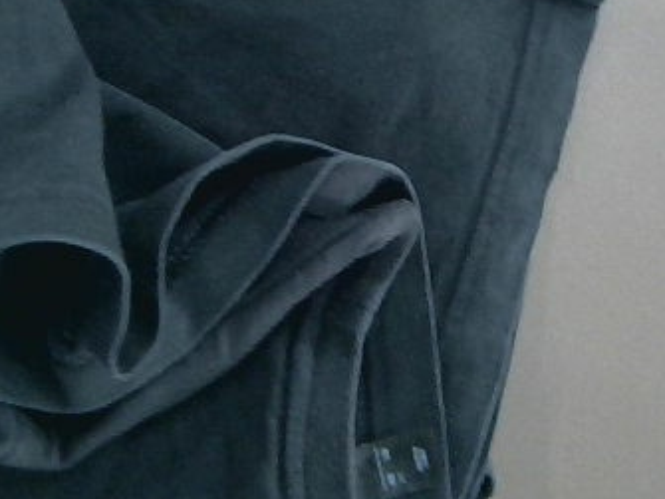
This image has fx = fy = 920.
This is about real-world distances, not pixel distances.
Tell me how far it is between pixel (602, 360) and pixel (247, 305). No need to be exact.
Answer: about 12 centimetres
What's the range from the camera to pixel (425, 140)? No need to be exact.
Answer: about 30 centimetres
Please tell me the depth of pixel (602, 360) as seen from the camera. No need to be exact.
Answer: about 30 centimetres
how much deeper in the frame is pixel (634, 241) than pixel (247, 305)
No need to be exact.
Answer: about 5 centimetres
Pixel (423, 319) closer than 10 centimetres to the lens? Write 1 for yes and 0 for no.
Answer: 0
